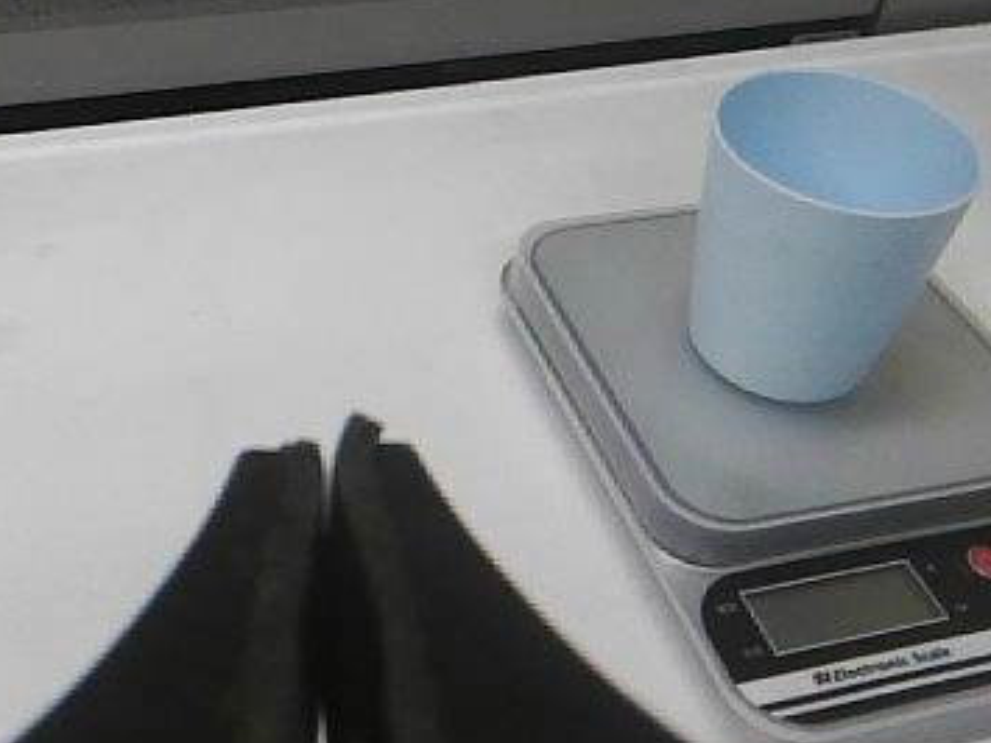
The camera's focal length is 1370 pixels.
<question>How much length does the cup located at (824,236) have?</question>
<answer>10.1 cm</answer>
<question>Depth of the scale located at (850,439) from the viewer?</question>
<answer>41.4 cm</answer>
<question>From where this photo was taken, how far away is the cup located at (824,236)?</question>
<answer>37.3 cm</answer>
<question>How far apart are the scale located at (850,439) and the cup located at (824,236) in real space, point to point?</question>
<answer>7.7 cm</answer>
